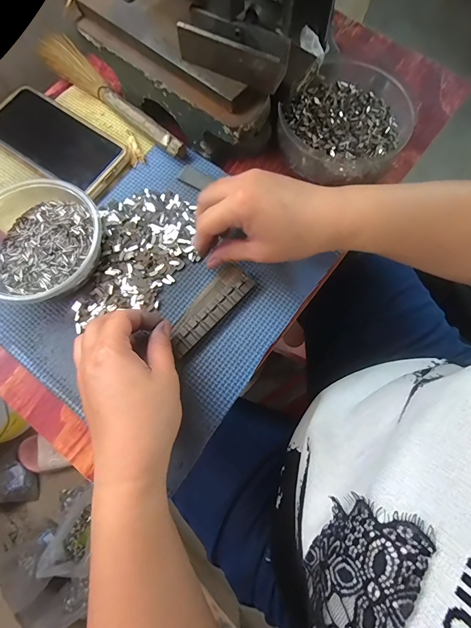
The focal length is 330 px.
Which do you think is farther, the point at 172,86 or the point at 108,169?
the point at 108,169

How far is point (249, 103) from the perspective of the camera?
29.0 cm

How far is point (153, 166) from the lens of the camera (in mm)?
354

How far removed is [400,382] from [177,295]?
0.24 metres

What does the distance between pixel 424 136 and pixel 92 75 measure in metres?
0.39

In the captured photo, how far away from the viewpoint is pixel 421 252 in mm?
292

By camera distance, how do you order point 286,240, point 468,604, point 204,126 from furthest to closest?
point 204,126, point 286,240, point 468,604

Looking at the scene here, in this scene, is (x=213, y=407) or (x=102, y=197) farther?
(x=102, y=197)

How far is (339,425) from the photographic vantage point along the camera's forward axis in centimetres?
32.4

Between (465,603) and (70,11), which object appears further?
(70,11)

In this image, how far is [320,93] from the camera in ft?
1.23

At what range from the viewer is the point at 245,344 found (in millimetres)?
301

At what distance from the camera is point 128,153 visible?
0.35 meters

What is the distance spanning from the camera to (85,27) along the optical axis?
1.051 ft

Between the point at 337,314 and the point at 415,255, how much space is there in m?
0.18

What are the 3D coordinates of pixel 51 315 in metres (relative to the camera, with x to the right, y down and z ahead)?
(-0.174, 0.002, 0.309)

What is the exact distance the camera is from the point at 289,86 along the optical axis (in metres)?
0.30

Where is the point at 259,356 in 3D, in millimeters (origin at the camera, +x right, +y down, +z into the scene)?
(22, 39, 299)

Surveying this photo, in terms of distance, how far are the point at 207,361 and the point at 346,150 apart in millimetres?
264

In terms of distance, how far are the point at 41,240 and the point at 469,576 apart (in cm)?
37.5

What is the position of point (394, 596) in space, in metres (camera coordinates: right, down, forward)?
(0.073, 0.130, 0.150)

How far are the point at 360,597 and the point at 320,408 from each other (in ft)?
0.65

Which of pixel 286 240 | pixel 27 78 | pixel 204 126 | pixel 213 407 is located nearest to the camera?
pixel 286 240
